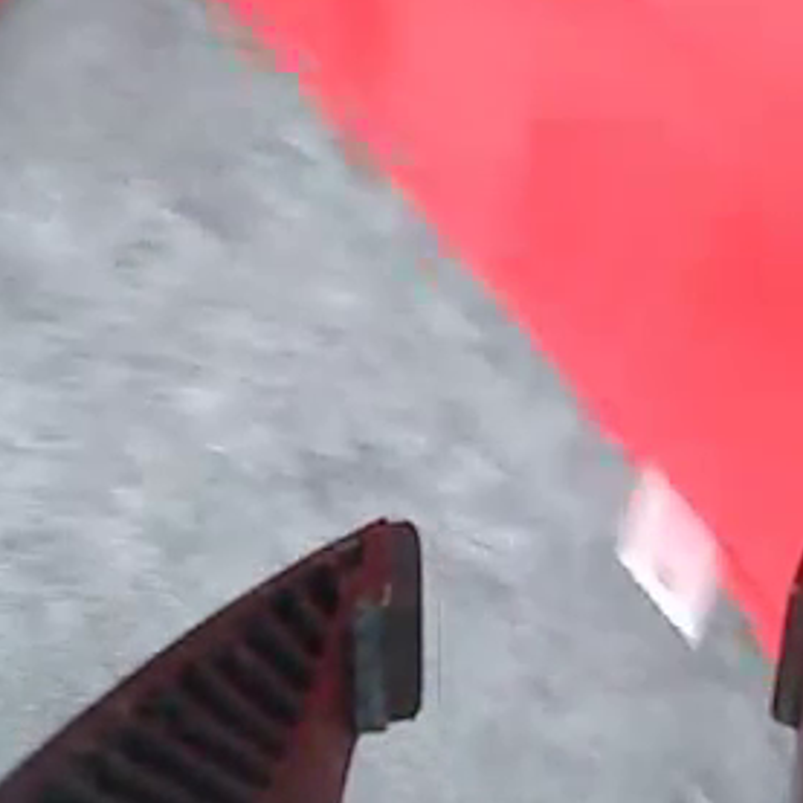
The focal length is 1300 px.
viewer distance to the small white tag (centimeters) = 20.0
width of the small white tag in scene (centimeters) = 1.4
